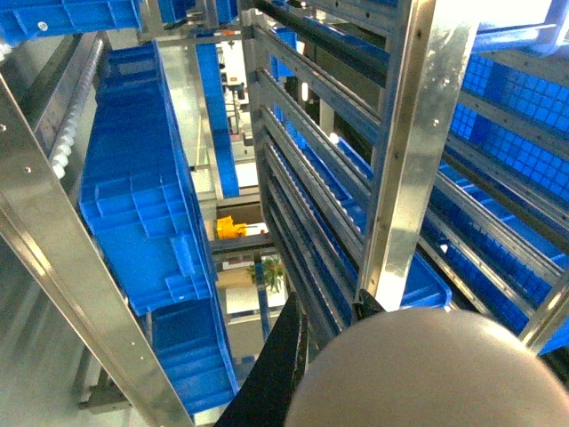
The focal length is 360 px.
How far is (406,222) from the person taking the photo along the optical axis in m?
0.62

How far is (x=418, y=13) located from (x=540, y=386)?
0.45 meters

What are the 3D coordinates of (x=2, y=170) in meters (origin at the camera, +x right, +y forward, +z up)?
(-0.374, 0.459, 0.066)

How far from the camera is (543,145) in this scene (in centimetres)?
87.2

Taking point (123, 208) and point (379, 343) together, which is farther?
point (123, 208)

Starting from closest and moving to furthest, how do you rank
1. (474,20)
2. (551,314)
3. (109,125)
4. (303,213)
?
(474,20)
(109,125)
(551,314)
(303,213)

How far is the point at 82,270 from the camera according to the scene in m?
0.56

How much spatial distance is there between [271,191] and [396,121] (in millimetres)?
1215

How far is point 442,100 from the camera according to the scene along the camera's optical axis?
486 mm

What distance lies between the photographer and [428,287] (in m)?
0.86

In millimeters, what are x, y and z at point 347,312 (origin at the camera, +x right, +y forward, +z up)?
(148, 985, -250)

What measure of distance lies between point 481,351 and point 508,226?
1189mm

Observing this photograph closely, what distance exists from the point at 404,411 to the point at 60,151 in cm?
59.5

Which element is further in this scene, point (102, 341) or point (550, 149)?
point (550, 149)

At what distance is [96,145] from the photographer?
0.70m

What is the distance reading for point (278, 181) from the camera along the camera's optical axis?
148.8 centimetres

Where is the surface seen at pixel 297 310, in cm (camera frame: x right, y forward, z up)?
(0.1, 9.5, -2.3)

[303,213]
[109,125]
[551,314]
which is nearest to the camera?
[109,125]

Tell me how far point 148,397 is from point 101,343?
278 millimetres

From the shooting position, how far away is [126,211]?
60.9cm

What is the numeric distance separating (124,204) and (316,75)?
0.53 meters

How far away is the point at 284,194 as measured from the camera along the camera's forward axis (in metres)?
1.52

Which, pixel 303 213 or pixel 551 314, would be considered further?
pixel 303 213
